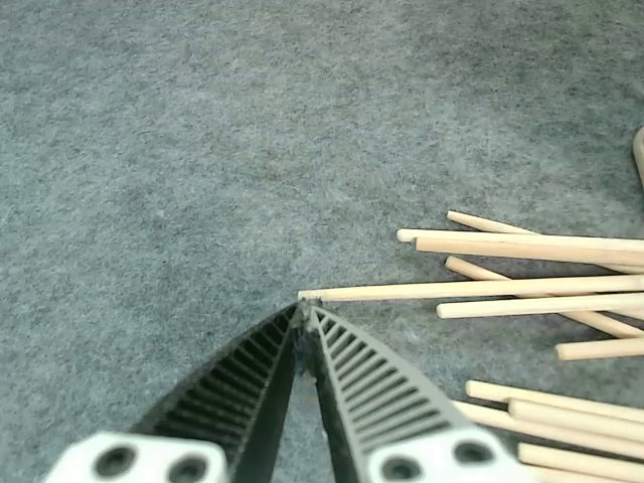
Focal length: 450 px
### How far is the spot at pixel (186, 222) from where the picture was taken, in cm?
21.2 cm

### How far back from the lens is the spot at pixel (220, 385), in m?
0.096 m

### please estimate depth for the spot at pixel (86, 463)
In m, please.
0.071 m

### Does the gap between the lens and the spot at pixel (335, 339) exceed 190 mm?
no

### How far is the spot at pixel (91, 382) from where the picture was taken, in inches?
7.1 in

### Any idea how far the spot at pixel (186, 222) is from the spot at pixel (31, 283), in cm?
7.4 cm

